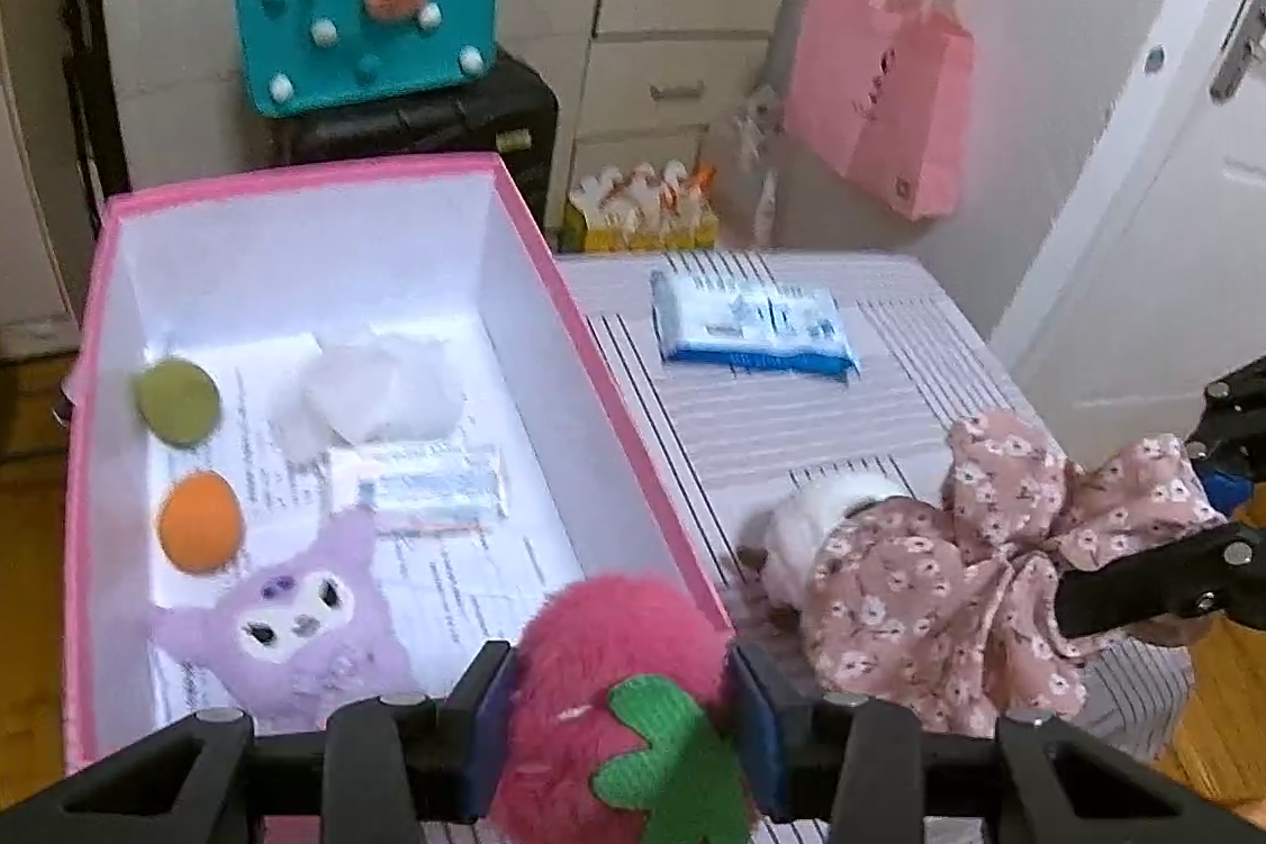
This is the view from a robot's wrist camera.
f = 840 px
Query: If I drew a straight line from the green ball @ 174,404 to the teal bag @ 365,16, how long would it be?
A) 196.8 cm
B) 112.2 cm
C) 63.9 cm
Result: C)
Query: Identify the one closer to the camera: the orange ball @ 199,522 or the fluffy pink strawberry plush @ 607,684.
A) the orange ball
B) the fluffy pink strawberry plush
Result: B)
Query: Find the depth of the pink box @ 607,404.
A) 32.3 cm
B) 62.6 cm
Result: A)
Query: how long is the blue wipes pack @ 753,319
A) 2.8 cm
B) 1.3 cm
C) 12.3 cm
D) 5.9 cm
Result: C)
Query: Is it the blue wipes pack @ 753,319 or the purple plush @ 292,640 that's farther from the camera?
A) the blue wipes pack
B) the purple plush
Result: A)
